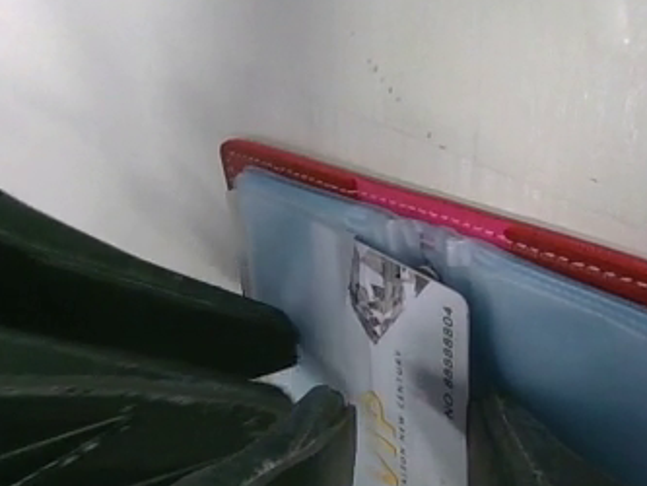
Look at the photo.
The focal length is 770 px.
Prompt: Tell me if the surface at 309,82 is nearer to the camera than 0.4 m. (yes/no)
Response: yes

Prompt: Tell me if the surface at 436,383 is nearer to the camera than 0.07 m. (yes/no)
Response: no

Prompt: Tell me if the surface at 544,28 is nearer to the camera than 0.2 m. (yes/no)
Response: yes

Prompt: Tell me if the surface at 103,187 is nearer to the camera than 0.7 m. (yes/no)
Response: yes

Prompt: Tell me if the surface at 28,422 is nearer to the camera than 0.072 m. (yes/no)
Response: no

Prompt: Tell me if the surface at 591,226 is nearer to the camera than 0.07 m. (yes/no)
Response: no

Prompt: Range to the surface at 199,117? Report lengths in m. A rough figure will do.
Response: 0.23 m

